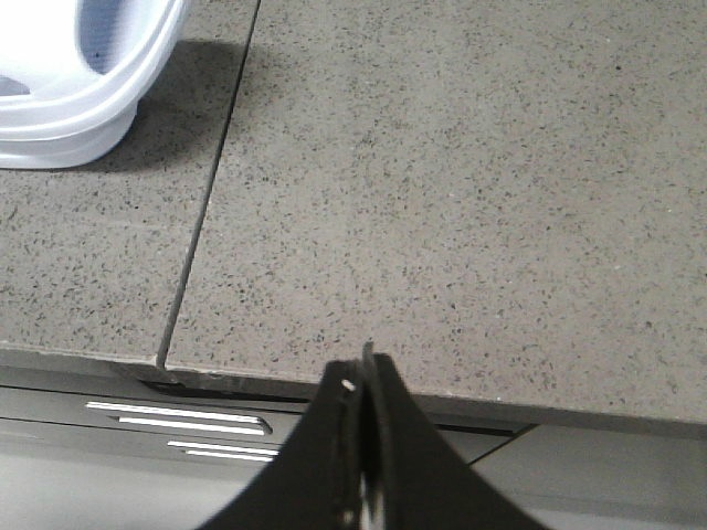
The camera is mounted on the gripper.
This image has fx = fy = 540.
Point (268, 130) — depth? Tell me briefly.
Point (268, 130) has a depth from the camera of 32cm.
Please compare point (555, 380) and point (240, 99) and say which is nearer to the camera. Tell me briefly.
Of point (555, 380) and point (240, 99), the camera is closer to point (555, 380).
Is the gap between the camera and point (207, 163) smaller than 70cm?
Yes.
